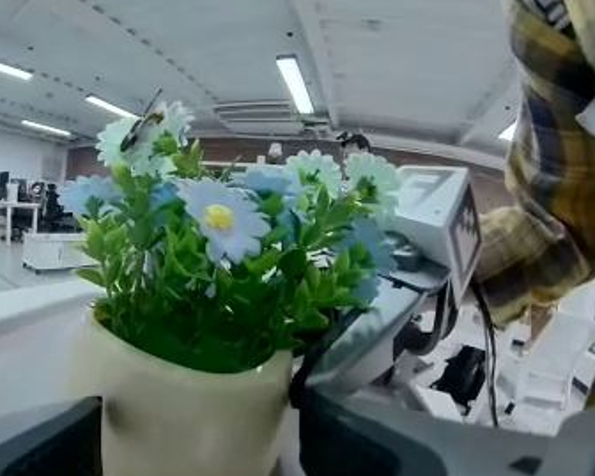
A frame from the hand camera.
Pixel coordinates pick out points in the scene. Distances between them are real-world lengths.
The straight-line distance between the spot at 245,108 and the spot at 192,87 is three feet.
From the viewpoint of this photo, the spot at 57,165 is twelve feet away.
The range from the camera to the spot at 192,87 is eleven feet.
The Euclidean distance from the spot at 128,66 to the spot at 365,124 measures twelve feet.
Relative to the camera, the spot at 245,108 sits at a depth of thirteen feet.
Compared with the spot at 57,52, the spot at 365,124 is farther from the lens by eight feet.
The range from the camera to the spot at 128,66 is nine feet.
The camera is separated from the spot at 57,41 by six feet.
